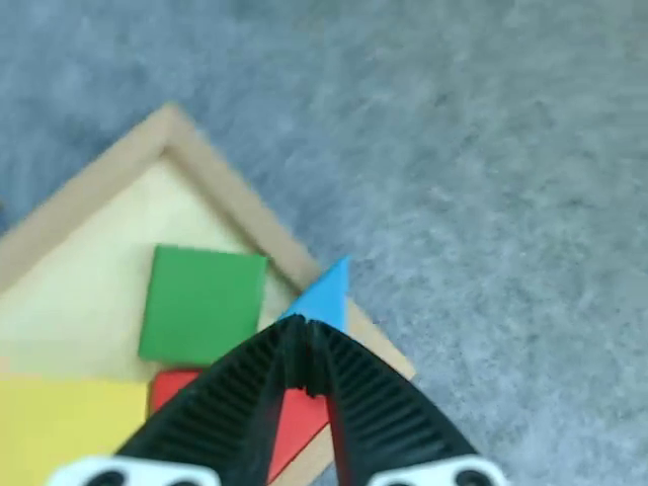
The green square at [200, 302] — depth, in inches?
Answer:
around 5.6 in
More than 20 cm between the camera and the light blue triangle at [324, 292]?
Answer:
nope
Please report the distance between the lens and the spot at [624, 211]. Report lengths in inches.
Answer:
around 7.1 in
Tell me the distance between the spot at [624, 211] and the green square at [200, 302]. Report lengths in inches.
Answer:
around 6.4 in
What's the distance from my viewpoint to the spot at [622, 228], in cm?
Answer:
around 17.9 cm
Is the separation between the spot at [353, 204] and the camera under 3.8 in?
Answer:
nope
